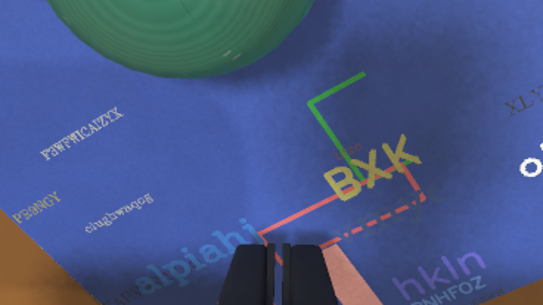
Depth estimate for the point at (34,90), please. Measure in millimeters. Leave out the unit.
131

Depth estimate for the point at (229,177), please. Measure in millimeters. Leave out the unit.
138

Depth estimate for the point at (68,130), please. Measure in millimeters. Leave out the unit.
135

Depth estimate for the point at (71,87), please. Measure in millimeters. Leave out the unit.
130

Depth estimate for the point at (480,134), please. Measure in millimeters. Leave out the unit.
130

Depth estimate for the point at (34,187), please. Measure in millimeters. Leave out the unit.
143

What's the camera depth reading for the point at (230,221)? Measure in millimeters. Leave out the unit.
144

Straight-line distance, the point at (71,87) to the point at (230,221)? Measure in millimeters. Leave out the unit.
41

